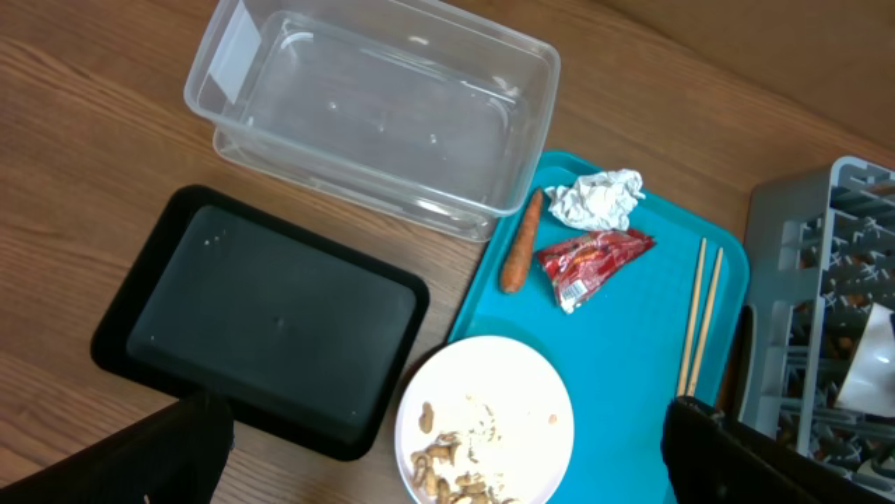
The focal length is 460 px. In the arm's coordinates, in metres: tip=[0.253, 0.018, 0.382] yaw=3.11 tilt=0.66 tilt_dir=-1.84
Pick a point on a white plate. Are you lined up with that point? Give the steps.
White plate: pixel (490, 368)
Going straight down, the gripper lands at: (380, 354)
Offset right in the picture ≈ 0.115 m
Offset up in the picture ≈ -0.015 m
Picture right, in the arm's axes = (cos(yaw), sin(yaw)) = (cos(3.11), sin(3.11)) = (-1.000, 0.032)
Picture up, in the arm's axes = (-sin(yaw), cos(yaw)) = (-0.032, -1.000)
Move = offset right · picture right + offset up · picture up = 0.115 · (-1.000, 0.032) + (-0.015) · (-0.032, -1.000) = (-0.115, 0.019) m
Goal = tip + move = (0.253, 0.018) + (-0.115, 0.019) = (0.138, 0.037) m
Distance to move = √((-0.115)² + 0.019²) = 0.117 m
Lined up (within 0.02 m)? 0.117 ≥ 0.02, so no
